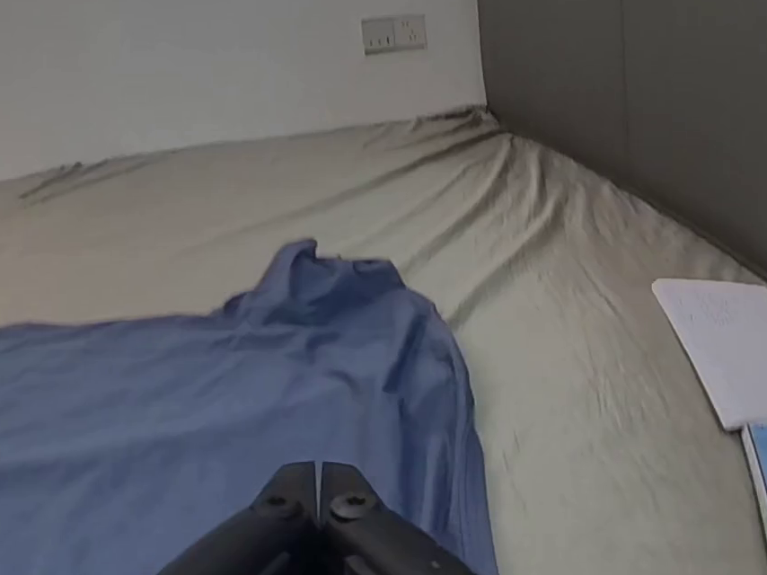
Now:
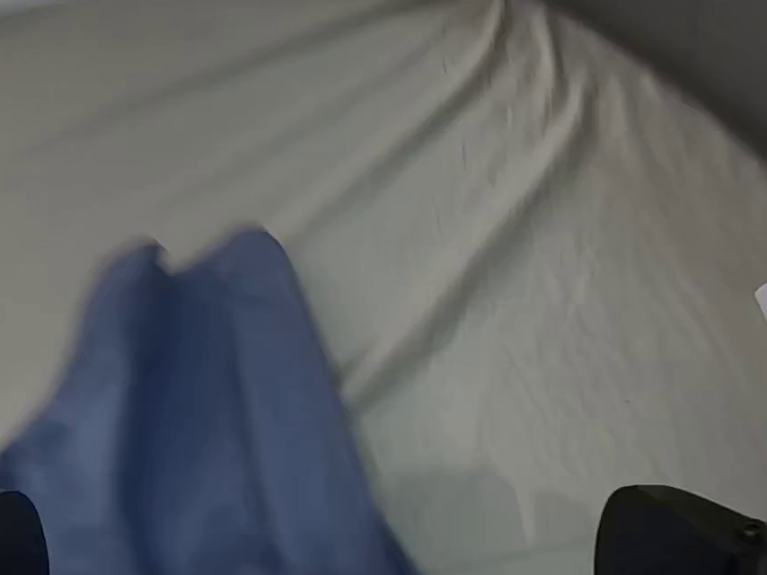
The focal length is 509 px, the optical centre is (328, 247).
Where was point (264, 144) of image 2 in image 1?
[354, 243]
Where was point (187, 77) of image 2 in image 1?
[293, 208]
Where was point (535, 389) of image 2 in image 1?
[511, 333]
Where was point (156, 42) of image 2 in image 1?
[261, 186]
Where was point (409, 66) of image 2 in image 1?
[440, 197]
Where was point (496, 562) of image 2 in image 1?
[494, 393]
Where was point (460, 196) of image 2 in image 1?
[472, 261]
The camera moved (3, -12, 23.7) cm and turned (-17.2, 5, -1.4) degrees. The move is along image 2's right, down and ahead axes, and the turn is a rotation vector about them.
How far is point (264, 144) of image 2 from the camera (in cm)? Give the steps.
Match in image 1: (354, 243)
Lens distortion: small
Corrected for the turn = (354, 243) rotated by (17.2, -5, 1.4) degrees = (311, 85)
Shift in y = 85 − 144 = -59 px
Pixels from centre = 85 − 247 = -162 px
Depth = (focal length × move down − pixels from centre × move ahead) / shift = (509 × (-12) − (-162) × 23.7) / (-59) = (-6108 − (-3839.4)) / (-59) = -2268.6 / (-59) = 38.5 cm
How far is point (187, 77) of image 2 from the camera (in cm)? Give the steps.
Match in image 1: (293, 208)
Lens distortion: too large to triangulate
Depth ≈ 51.5 cm
